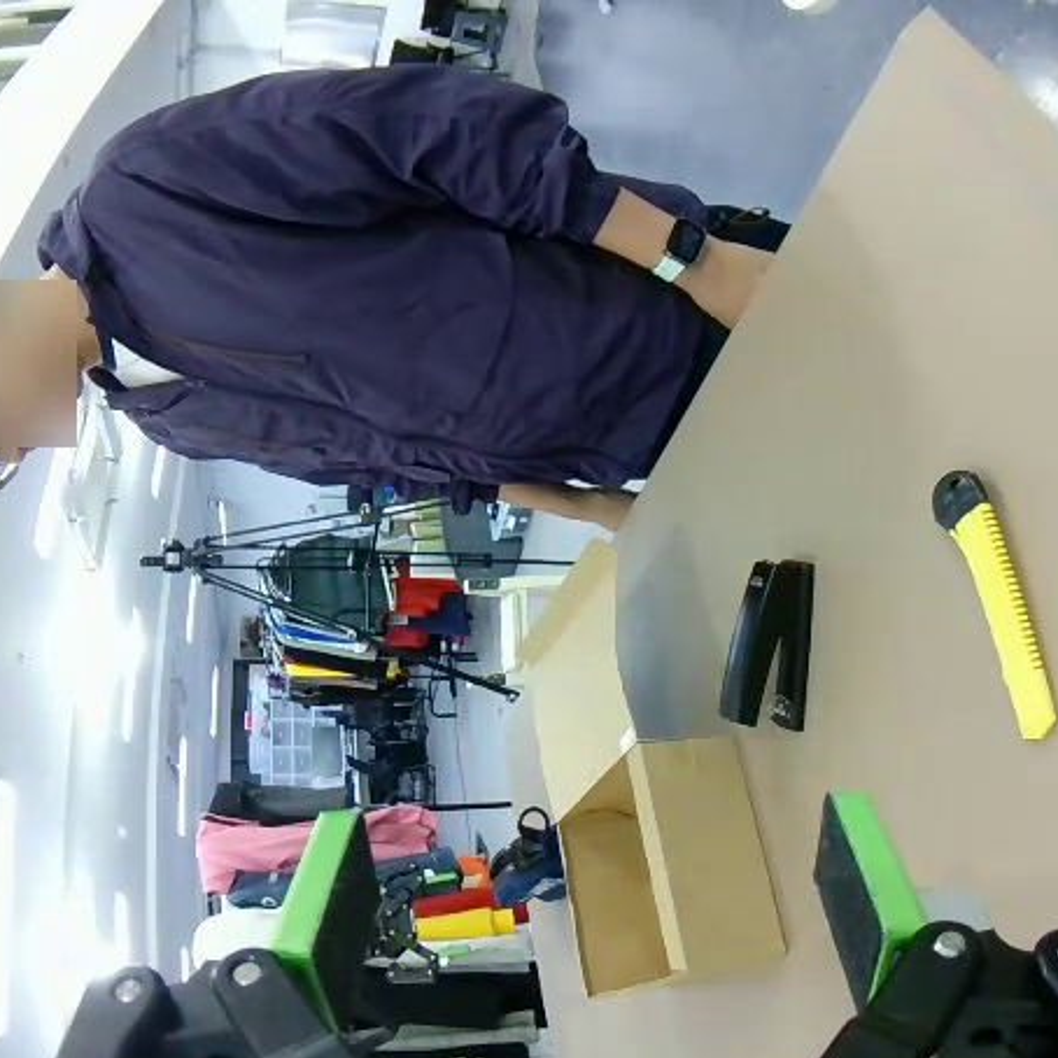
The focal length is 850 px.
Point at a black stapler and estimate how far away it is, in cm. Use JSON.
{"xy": [774, 623], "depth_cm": 55.8}
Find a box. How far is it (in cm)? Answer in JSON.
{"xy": [665, 868], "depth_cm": 58.8}
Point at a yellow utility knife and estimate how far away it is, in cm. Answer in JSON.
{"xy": [961, 499], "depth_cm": 41.2}
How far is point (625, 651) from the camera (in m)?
0.887
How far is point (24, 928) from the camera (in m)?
2.934
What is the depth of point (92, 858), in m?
4.031
